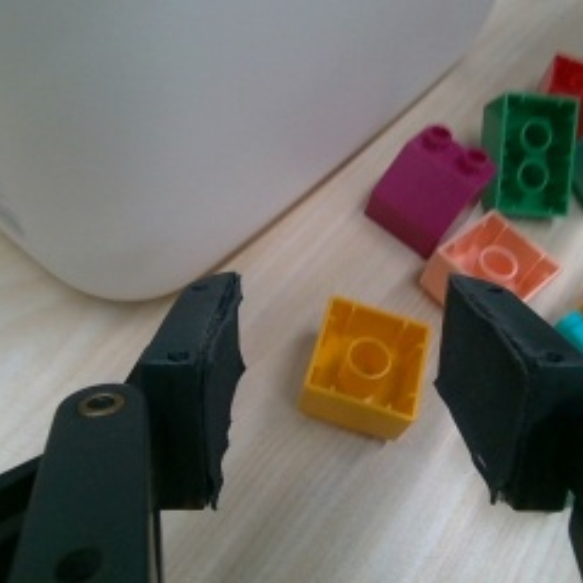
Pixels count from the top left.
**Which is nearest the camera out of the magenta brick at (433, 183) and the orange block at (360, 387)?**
Looks like the orange block.

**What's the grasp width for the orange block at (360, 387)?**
Just about 3.2 cm.

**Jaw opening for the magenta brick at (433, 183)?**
roughly 4.0 cm

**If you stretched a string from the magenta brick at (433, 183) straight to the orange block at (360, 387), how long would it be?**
Straight line: 8.4 cm.

